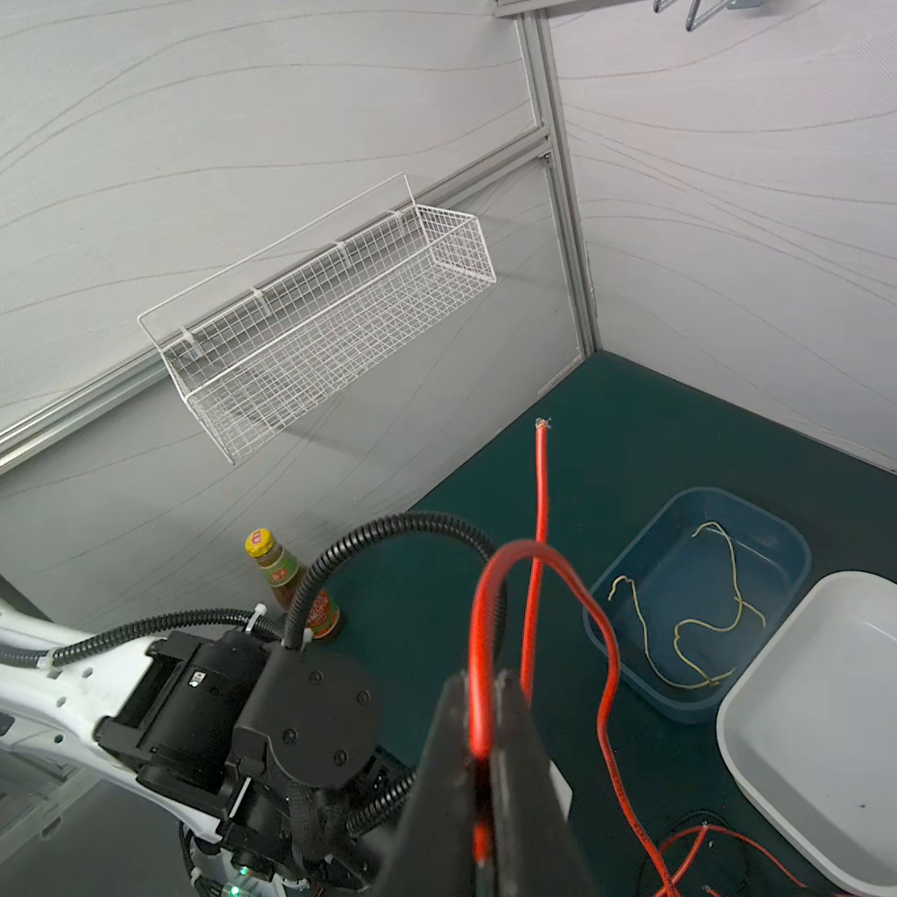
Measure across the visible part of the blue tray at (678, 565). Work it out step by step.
Actual size ≈ 24.2 cm
Edges: (631, 684), (755, 506)
Size in pixels = √((755 − 631)² + (684 − 506)²) = 217 px
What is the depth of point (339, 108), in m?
0.662
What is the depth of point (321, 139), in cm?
66.1
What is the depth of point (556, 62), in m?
0.787
